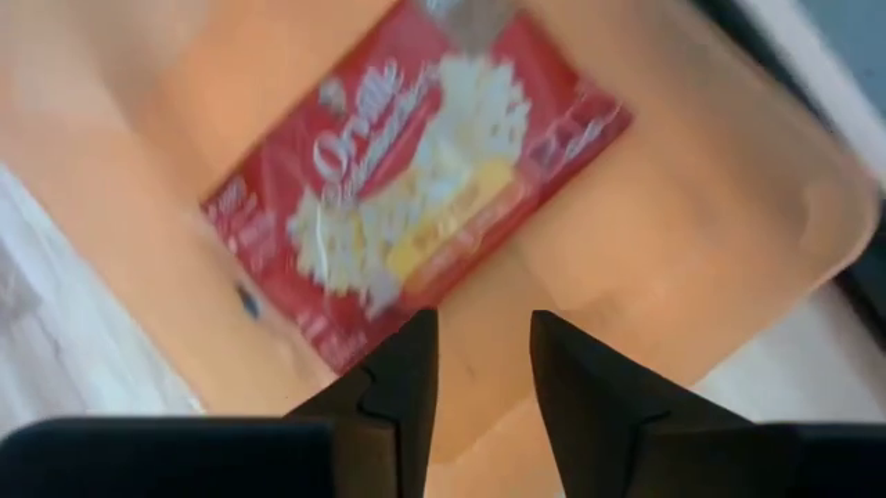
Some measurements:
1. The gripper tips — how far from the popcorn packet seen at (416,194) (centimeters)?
9
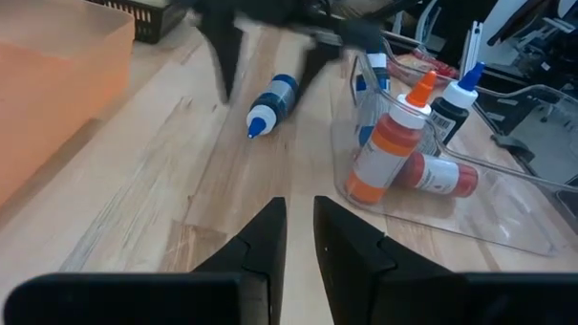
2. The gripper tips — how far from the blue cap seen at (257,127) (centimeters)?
20
